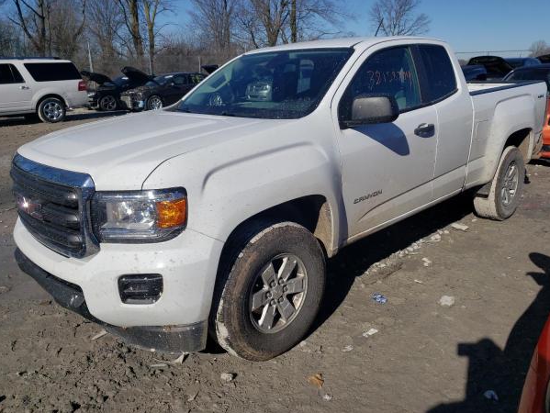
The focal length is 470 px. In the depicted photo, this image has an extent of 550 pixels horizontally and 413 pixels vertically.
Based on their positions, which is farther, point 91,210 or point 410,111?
point 410,111

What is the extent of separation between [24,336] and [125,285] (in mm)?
1361

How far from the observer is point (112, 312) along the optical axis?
2407 mm

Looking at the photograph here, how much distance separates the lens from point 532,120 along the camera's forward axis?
17.3ft

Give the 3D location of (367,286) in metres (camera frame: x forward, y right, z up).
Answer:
(3.95, 0.77, -0.67)

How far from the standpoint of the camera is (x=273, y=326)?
9.58 feet

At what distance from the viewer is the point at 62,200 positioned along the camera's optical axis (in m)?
2.46

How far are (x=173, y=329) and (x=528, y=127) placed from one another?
4.60m

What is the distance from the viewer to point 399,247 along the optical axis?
15.7 ft

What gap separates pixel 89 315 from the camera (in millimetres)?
2493

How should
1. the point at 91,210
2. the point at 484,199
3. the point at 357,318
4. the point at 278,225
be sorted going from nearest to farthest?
the point at 91,210, the point at 278,225, the point at 357,318, the point at 484,199

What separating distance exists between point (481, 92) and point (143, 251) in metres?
3.85

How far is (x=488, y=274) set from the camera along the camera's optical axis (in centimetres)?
413

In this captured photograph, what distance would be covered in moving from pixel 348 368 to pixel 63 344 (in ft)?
6.08

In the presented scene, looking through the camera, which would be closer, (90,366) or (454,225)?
(90,366)

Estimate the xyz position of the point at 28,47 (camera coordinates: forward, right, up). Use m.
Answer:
(27.12, -14.12, 9.14)

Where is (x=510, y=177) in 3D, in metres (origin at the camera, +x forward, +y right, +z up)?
(5.32, 2.63, 0.32)

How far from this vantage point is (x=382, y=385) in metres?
2.75

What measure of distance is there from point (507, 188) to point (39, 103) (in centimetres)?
1395

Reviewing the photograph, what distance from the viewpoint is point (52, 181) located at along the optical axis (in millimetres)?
2502

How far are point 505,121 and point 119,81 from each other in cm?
1766

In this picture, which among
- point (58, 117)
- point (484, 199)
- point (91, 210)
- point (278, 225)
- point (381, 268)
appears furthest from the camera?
point (58, 117)
